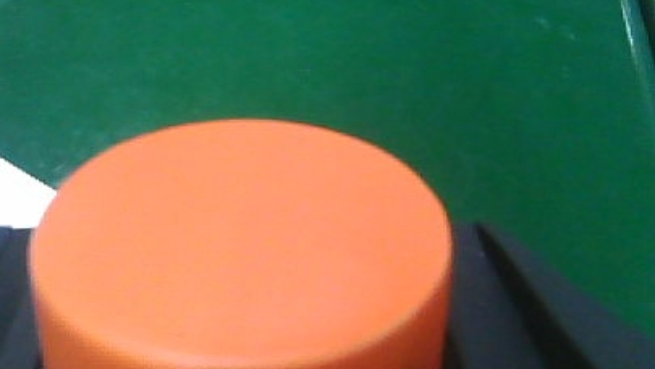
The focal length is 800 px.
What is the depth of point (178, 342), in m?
0.072
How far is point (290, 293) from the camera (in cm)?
7.6
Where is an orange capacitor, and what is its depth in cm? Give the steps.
Pixel: (240, 277)
Edges: (36, 301), (447, 301)
Size in the image = 447 - 36 = 411 px
True size ≈ 4.1 cm
Distance = focal length · true size / size in the image = 800 · 4.1 / 411 = 8.0 cm
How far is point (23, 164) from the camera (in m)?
0.402
